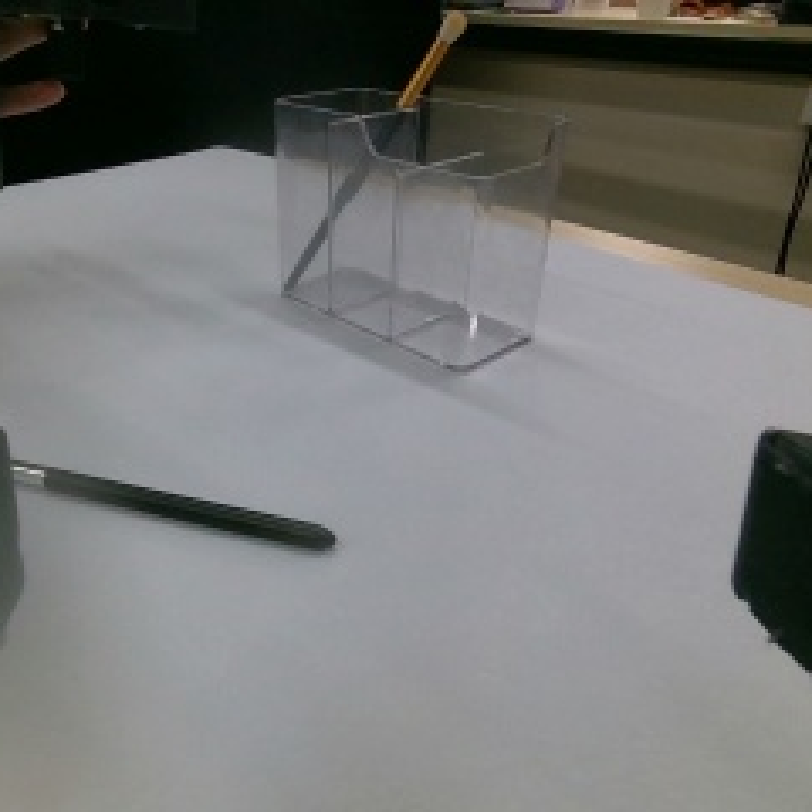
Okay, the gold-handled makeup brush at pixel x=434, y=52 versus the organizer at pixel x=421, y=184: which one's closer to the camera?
Looks like the organizer.
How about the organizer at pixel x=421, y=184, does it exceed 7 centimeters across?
yep
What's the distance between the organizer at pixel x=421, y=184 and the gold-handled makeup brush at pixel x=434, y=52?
About 92 millimeters, straight-line.
